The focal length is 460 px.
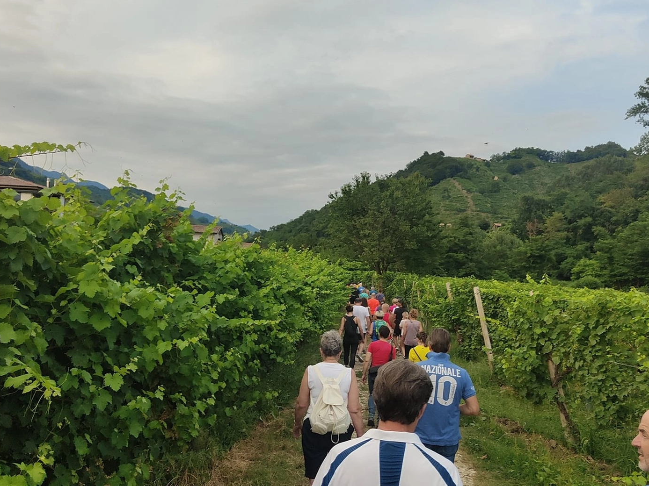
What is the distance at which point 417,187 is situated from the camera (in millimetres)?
47276

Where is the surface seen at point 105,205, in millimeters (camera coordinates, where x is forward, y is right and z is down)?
(4611, -2223, -381)

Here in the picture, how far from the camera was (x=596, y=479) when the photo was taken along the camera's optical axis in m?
5.64

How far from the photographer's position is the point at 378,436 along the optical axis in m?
2.07

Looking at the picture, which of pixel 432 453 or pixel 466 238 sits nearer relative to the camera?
pixel 432 453

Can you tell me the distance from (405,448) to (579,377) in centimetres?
578

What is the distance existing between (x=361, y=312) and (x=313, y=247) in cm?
5018

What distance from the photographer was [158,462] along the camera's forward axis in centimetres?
460

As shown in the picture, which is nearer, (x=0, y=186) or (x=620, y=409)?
(x=0, y=186)

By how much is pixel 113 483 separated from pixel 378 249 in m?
39.7

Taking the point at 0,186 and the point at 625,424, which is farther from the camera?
the point at 625,424

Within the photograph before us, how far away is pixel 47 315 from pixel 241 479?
11.5ft

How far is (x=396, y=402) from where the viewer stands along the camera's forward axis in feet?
7.09

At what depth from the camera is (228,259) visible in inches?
255

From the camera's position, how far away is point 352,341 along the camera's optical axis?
10.0 m

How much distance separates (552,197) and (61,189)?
7652 centimetres

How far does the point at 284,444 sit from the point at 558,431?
165 inches

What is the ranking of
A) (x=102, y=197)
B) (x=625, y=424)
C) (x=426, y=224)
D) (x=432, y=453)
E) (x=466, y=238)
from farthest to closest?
(x=466, y=238) → (x=426, y=224) → (x=625, y=424) → (x=102, y=197) → (x=432, y=453)

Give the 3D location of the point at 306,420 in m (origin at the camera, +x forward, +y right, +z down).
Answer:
(4.22, -0.16, 1.63)

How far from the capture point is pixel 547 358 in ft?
24.2

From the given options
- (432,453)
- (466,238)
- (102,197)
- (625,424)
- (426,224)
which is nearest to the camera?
(432,453)

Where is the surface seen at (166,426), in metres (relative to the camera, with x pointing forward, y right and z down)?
(3.46, -1.20, 1.39)

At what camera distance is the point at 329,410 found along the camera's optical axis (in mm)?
4045
